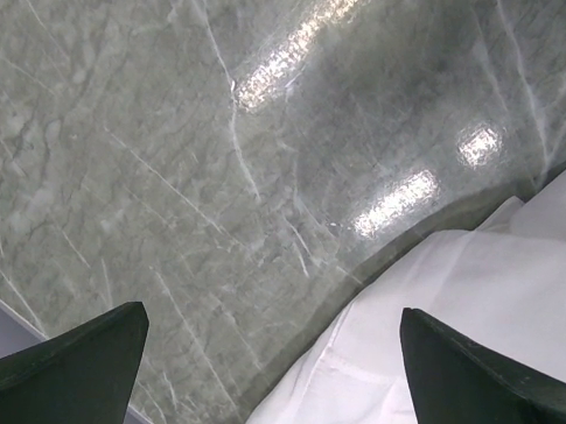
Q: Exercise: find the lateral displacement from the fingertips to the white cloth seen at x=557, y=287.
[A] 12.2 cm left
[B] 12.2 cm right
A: [B]
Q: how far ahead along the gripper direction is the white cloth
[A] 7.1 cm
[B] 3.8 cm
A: [B]
